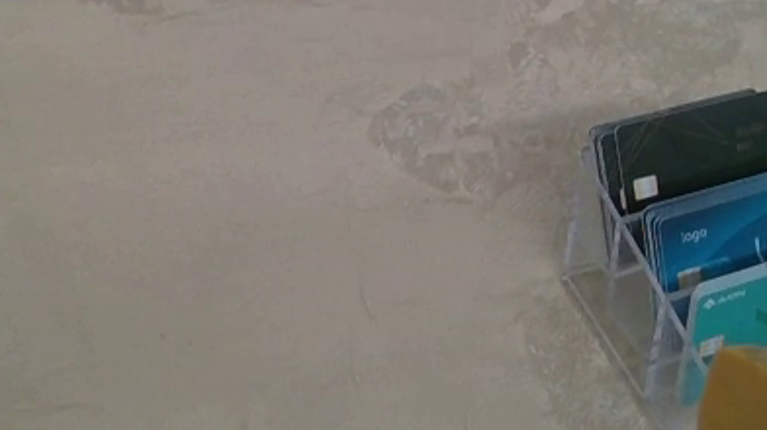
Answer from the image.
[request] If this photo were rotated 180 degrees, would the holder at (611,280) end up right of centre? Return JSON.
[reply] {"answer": "no"}
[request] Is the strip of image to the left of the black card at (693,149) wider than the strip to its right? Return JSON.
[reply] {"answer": "yes"}
